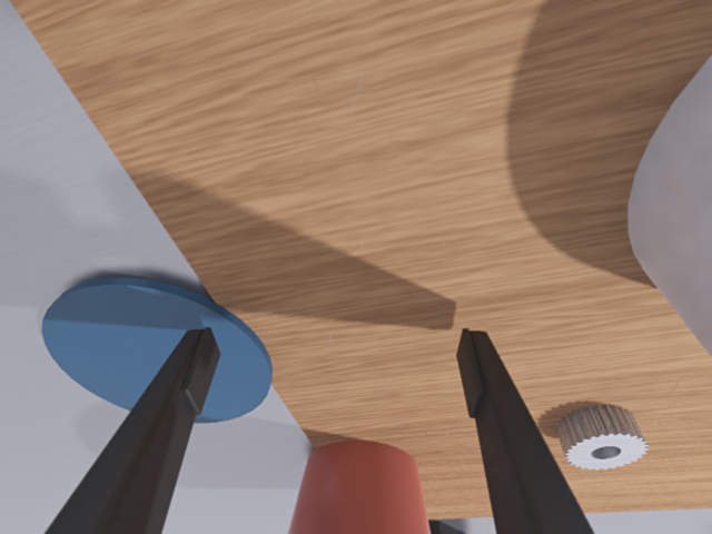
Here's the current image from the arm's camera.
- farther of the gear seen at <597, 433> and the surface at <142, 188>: gear seen at <597, 433>
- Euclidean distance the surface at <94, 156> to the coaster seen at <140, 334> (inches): 2.9
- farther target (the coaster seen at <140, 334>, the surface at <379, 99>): coaster seen at <140, 334>
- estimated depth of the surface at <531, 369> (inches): 6.6
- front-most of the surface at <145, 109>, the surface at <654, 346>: surface at <145, 109>
